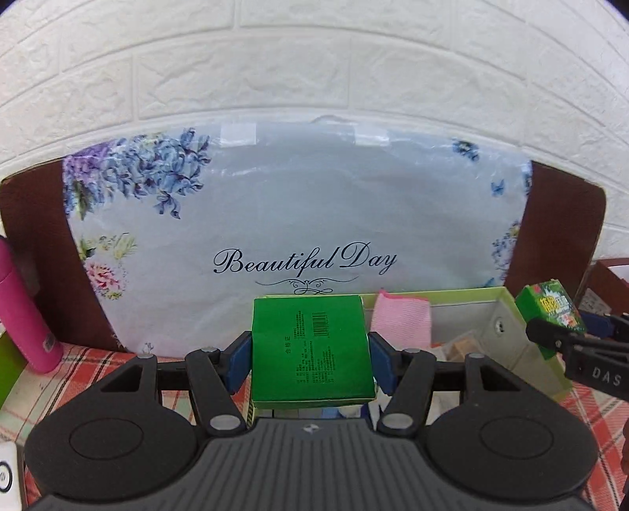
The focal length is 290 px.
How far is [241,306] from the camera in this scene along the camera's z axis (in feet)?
0.963

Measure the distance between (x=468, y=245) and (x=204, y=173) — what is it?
262mm

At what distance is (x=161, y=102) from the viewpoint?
0.677ft

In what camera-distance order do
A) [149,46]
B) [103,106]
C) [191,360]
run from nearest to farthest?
[191,360] → [149,46] → [103,106]

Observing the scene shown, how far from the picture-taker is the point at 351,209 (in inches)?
9.75

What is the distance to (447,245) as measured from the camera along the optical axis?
0.892 ft

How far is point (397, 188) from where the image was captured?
24.1 centimetres

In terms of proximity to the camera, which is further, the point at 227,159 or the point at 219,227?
the point at 219,227

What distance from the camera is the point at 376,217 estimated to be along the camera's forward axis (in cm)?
25.3

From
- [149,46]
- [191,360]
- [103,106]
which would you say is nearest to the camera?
[191,360]

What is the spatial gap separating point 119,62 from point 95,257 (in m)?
0.198

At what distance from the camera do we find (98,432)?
1.79 inches

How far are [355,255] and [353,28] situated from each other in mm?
210

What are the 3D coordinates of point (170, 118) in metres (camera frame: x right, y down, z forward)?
(-0.125, -0.131, 0.215)

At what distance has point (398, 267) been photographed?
0.922ft

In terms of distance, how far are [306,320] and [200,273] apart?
162 millimetres

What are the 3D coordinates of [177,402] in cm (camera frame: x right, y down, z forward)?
(-14.2, 14.6, 26.6)

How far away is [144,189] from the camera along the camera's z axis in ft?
0.727

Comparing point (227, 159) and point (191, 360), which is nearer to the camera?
point (191, 360)

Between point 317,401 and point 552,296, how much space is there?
0.215 meters

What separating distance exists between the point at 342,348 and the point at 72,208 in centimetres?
28.5

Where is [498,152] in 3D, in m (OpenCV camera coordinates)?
(0.187, -0.113, 0.230)
